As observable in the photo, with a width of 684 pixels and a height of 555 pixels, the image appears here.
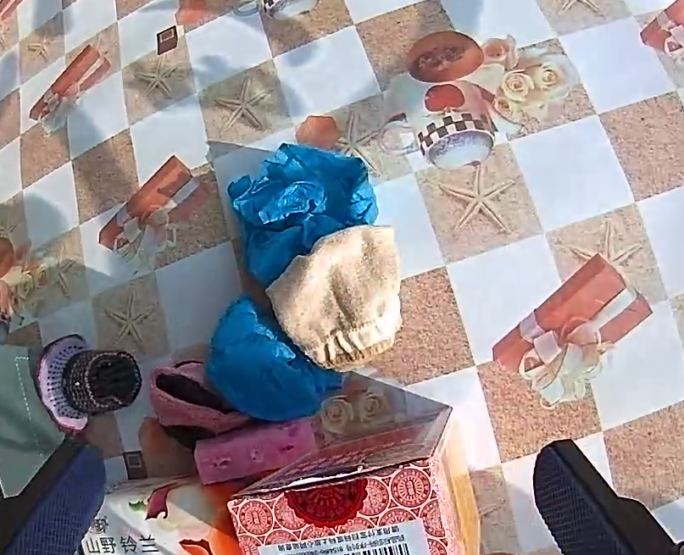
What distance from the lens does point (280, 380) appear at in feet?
0.945

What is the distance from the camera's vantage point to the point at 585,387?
291 mm

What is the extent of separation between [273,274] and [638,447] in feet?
0.819

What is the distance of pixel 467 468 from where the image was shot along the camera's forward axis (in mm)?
301

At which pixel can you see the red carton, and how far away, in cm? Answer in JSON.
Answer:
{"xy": [355, 535], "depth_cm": 16.6}

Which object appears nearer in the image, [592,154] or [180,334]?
[592,154]

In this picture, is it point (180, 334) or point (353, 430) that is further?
point (180, 334)

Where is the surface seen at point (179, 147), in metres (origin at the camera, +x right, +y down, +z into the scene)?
(-0.125, -0.101, 0.382)

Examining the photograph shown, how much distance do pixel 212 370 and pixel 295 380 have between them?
0.155ft

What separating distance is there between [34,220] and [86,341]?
0.445ft

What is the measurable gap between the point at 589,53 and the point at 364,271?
22.5 cm

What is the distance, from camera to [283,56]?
0.369m

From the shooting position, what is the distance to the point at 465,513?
218mm

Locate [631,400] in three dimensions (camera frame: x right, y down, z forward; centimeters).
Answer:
(18.0, 7.4, 28.2)

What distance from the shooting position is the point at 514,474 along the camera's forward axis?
29.5cm

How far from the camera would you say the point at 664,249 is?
287 mm

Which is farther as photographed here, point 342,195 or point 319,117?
point 319,117

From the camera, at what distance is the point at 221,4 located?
1.277 feet
